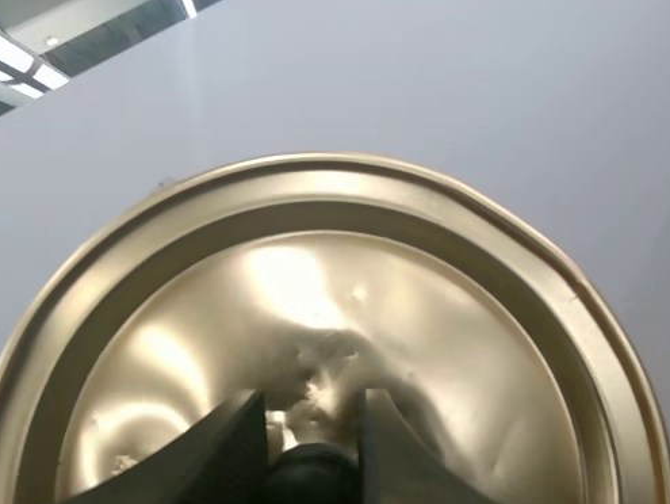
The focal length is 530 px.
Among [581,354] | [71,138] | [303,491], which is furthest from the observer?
[71,138]

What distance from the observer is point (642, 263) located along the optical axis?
0.539m

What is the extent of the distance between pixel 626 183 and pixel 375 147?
0.266 meters

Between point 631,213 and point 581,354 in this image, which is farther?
point 631,213

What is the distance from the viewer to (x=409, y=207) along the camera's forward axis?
144mm

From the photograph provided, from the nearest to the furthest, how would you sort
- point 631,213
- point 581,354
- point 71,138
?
point 581,354, point 71,138, point 631,213

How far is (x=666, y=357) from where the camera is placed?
0.554 m

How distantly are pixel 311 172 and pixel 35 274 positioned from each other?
419 millimetres

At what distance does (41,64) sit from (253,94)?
18.7 centimetres

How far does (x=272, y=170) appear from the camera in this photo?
0.151 meters

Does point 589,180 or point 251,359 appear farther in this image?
point 589,180

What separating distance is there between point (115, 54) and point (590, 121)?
0.450 meters

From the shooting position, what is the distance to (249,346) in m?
0.147

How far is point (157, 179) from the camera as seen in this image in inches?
19.00

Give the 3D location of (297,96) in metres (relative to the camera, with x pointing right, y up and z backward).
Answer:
(-0.034, 0.140, -0.486)

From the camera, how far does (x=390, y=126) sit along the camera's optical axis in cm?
49.7

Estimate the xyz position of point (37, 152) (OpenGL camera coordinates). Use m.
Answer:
(-0.255, 0.085, -0.469)

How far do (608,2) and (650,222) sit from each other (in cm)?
22.6

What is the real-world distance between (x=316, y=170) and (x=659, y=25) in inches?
21.23

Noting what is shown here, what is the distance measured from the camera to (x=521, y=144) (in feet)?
1.685

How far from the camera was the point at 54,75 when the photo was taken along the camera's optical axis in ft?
1.581

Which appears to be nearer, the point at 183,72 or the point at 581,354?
the point at 581,354

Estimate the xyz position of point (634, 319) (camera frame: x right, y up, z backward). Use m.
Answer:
(0.323, -0.072, -0.544)
